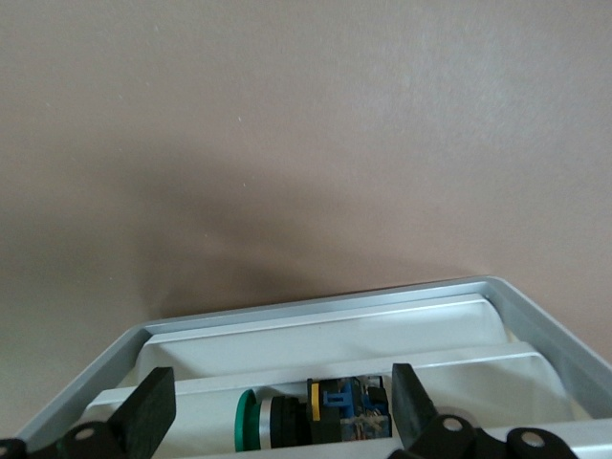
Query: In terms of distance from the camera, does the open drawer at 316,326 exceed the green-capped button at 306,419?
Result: yes
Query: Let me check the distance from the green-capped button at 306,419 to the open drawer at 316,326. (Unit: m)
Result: 0.093m
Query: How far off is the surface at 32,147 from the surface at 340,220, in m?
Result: 0.236m
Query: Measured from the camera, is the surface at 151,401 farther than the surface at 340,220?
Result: no
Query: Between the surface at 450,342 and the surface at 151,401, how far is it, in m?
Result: 0.201m
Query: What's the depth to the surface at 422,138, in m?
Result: 0.249m
